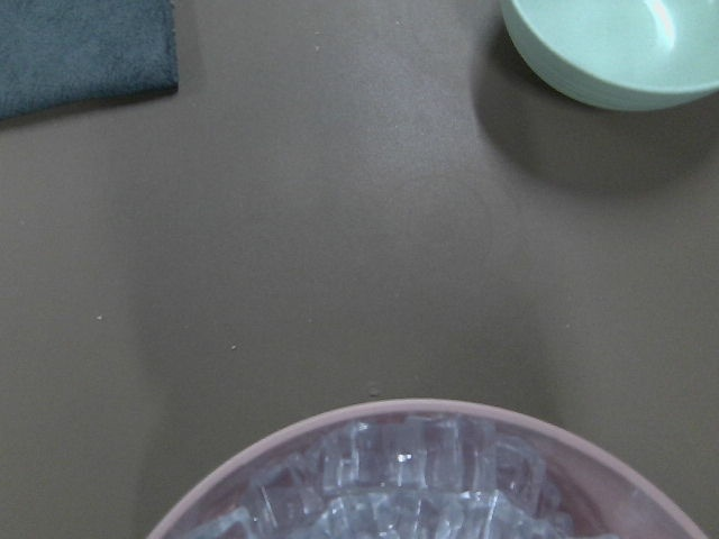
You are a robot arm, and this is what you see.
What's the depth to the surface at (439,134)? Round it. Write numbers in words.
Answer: twenty-seven centimetres
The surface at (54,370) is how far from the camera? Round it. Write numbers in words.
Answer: twenty-six centimetres
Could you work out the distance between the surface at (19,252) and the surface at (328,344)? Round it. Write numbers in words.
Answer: seventeen centimetres
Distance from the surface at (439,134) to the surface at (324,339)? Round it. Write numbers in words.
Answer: twelve centimetres
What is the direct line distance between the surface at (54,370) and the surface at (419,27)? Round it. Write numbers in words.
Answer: twenty-six centimetres
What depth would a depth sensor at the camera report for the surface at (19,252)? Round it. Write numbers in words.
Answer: twenty-seven centimetres
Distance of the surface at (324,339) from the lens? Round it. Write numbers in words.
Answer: twenty-five centimetres
